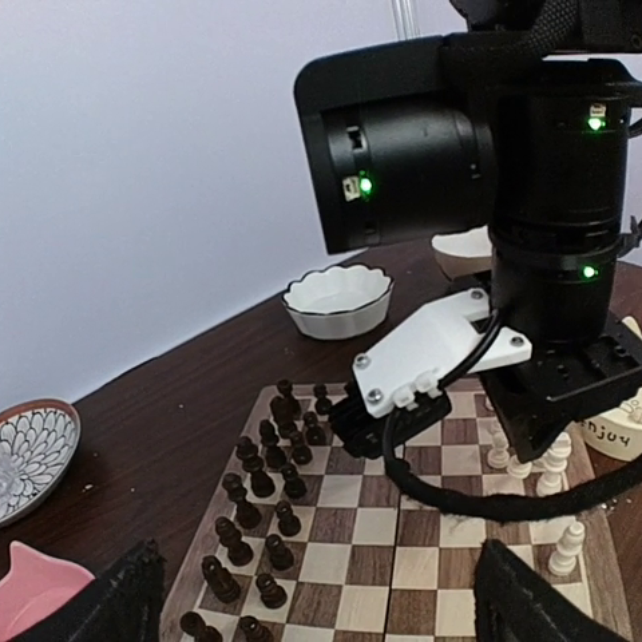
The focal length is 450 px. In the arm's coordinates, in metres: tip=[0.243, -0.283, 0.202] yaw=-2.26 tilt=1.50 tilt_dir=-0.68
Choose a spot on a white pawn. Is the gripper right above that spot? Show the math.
White pawn: at (563, 561)
Spot straight below the gripper: below the image
Gap right in the image ≈ 0.119 m
Gap up in the image ≈ 0.070 m
Image right, in the arm's axes = (cos(yaw), sin(yaw)) = (cos(-2.26), sin(-2.26)) = (-0.636, -0.772)
Image up, in the arm's axes = (-sin(yaw), cos(yaw)) = (0.772, -0.636)
Move = gap right * image right + gap up * image up = 0.119 * (-0.636, -0.772) + 0.070 * (0.772, -0.636) = (-0.022, -0.136) m
New position = tip + move = (0.243, -0.283) + (-0.022, -0.136) = (0.221, -0.419) m
Length of the move = sqrt((-0.022)^2 + (-0.136)^2) = 0.138 m
Lined up (within 0.02 m)? 0.138 >= 0.02, so no
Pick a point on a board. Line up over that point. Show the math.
Board: at (381, 571)
Spot straight below the gripper: below the image
Gap right in the image ≈ 0.011 m
Gap up in the image ≈ 0.094 m
Image right, in the arm's axes = (cos(yaw), sin(yaw)) = (cos(-2.26), sin(-2.26)) = (-0.636, -0.772)
Image up, in the arm's axes = (-sin(yaw), cos(yaw)) = (0.772, -0.636)
Move = gap right * image right + gap up * image up = 0.011 * (-0.636, -0.772) + 0.094 * (0.772, -0.636) = (0.066, -0.068) m
New position = tip + move = (0.243, -0.283) + (0.066, -0.068) = (0.309, -0.351) m
Length of the move = sqrt(0.066^2 + (-0.068)^2) = 0.095 m
Already lined up (within 0.02 m)? 0.095 >= 0.02, so no
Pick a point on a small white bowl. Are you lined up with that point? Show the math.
Small white bowl: at (325, 320)
Spot straight below the gripper: below the image
Gap right in the image ≈ -0.018 m
Gap up in the image ≈ 0.406 m
Image right, in the arm's axes = (cos(yaw), sin(yaw)) = (cos(-2.26), sin(-2.26)) = (-0.636, -0.772)
Image up, in the arm's axes = (-sin(yaw), cos(yaw)) = (0.772, -0.636)
Move = gap right * image right + gap up * image up = -0.018 * (-0.636, -0.772) + 0.406 * (0.772, -0.636) = (0.325, -0.244) m
New position = tip + move = (0.243, -0.283) + (0.325, -0.244) = (0.568, -0.527) m
Length of the move = sqrt(0.325^2 + (-0.244)^2) = 0.406 m
Lined up (within 0.02 m)? 0.406 >= 0.02, so no
